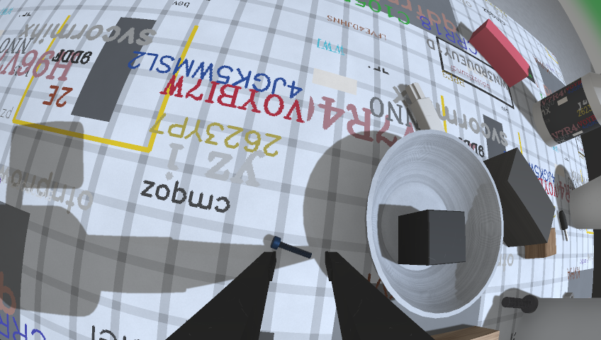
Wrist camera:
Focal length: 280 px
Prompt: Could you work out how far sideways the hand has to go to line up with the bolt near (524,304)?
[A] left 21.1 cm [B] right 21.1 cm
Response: B

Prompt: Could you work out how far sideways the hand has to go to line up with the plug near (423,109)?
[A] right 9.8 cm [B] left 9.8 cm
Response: A

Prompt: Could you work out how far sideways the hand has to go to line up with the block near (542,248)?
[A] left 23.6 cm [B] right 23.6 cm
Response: B

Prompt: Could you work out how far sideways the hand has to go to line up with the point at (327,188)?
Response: right 1.8 cm

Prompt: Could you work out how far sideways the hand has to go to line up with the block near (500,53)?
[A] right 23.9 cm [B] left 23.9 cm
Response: A

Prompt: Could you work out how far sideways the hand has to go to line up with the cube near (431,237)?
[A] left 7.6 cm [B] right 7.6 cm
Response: B

